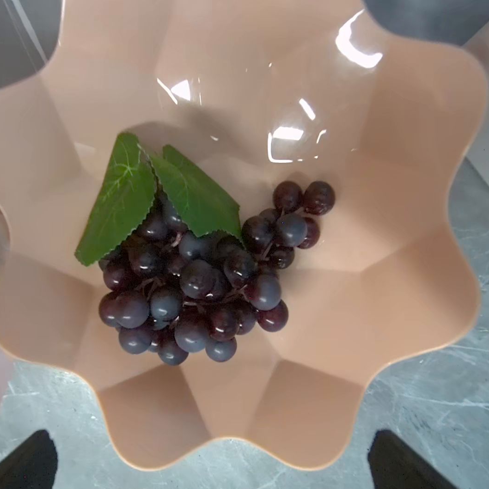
gripper lateral delta to the beige plate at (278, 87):
3.5 centimeters to the right
forward distance from the jaw tips along the gripper's pointing direction to the beige plate:
15.1 centimeters
required vertical TCP shift to the beige plate, wrist frame:
9.6 centimeters up
